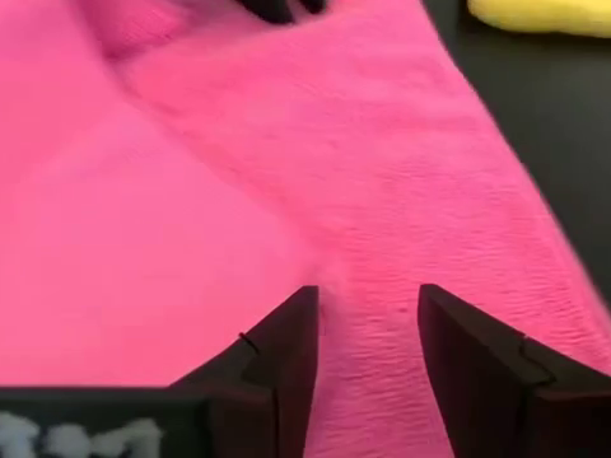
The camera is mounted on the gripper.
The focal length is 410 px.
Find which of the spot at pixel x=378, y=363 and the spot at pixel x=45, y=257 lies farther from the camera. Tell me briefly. That's the spot at pixel x=45, y=257.
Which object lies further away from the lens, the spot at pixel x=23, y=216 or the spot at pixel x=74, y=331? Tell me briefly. Looks like the spot at pixel x=23, y=216.
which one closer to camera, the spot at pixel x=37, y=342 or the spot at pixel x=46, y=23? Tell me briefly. Should be the spot at pixel x=37, y=342.
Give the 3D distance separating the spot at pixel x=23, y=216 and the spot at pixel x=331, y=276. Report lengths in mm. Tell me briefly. About 113 mm, straight-line.
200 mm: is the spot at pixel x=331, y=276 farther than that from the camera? no
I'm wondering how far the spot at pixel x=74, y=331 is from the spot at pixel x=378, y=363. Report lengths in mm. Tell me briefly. Estimated: 94 mm.
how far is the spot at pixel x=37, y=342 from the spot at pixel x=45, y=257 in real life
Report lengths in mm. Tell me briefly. It's about 30 mm.
